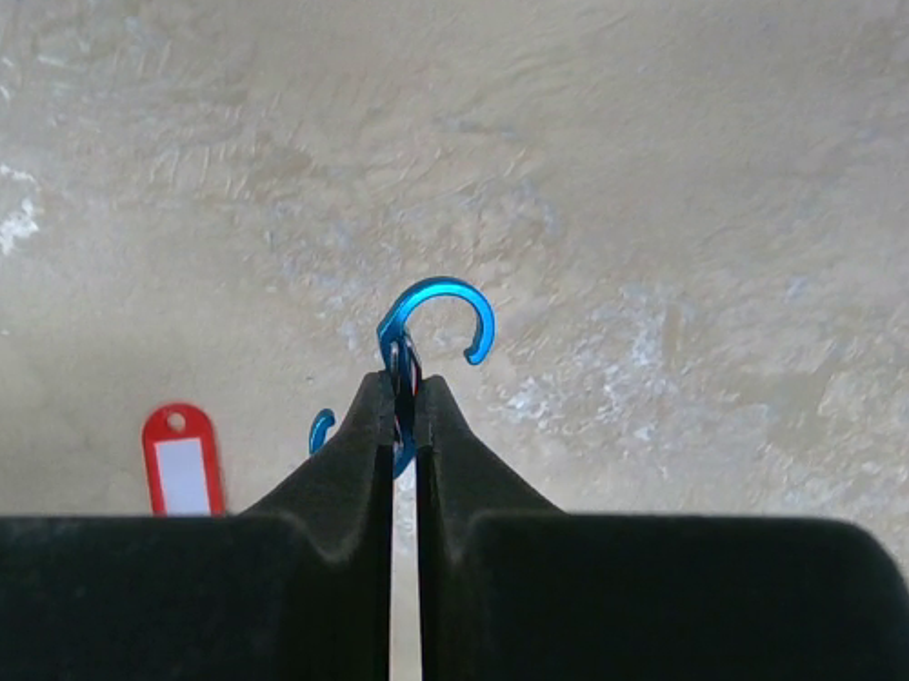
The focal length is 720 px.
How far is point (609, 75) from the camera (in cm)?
21.7
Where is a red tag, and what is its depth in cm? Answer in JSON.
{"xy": [184, 471], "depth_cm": 23.1}
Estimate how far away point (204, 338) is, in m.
0.225
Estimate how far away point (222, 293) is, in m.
0.222
